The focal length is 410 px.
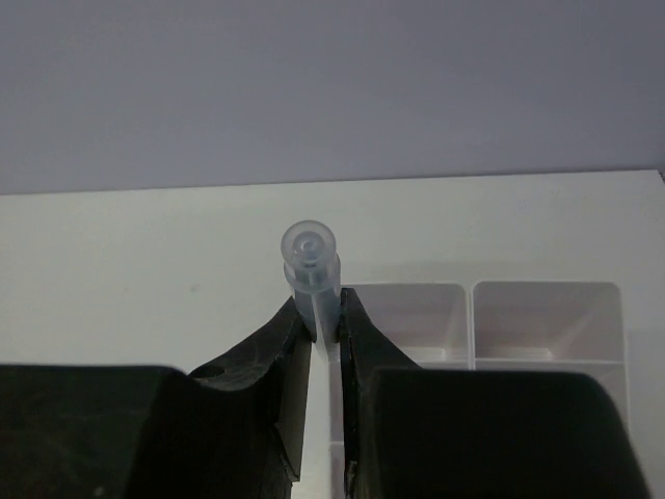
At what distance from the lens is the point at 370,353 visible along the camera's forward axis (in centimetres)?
8.6

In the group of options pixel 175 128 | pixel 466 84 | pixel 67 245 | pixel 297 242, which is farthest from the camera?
pixel 67 245

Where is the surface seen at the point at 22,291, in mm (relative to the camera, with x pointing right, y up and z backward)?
(-373, -53, -471)

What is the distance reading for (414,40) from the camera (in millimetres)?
344

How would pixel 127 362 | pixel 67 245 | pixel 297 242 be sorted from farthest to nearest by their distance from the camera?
pixel 67 245
pixel 127 362
pixel 297 242

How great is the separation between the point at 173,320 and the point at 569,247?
1.394 ft

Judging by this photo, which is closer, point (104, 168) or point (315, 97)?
point (315, 97)

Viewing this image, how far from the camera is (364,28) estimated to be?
338 mm

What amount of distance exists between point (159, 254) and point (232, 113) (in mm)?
186

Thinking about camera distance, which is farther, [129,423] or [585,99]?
[585,99]

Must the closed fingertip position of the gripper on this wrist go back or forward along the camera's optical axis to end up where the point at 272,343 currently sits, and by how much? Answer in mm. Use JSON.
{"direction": "back", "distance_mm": 56}

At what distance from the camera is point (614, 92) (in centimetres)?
37.9

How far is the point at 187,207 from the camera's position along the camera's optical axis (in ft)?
1.67

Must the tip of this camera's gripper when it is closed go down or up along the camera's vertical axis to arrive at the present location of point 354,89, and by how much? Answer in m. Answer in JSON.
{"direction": "up", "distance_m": 0.169}

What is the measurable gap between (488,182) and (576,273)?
0.14 metres

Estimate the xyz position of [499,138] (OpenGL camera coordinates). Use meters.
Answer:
(0.170, 0.116, -0.438)

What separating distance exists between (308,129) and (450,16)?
17.8cm

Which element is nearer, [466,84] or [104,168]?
[466,84]

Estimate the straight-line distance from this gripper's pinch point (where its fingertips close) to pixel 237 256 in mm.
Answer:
335

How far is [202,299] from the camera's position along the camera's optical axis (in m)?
0.44

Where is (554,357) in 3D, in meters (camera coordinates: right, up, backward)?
(0.190, -0.099, -0.362)

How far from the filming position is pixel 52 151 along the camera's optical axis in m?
0.48

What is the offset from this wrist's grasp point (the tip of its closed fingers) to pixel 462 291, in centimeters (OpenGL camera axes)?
(8.7, -1.1, -12.3)

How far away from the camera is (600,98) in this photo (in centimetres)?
38.6

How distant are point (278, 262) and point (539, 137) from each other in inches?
12.31

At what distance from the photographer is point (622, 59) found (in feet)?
1.15

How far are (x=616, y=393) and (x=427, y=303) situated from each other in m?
0.13
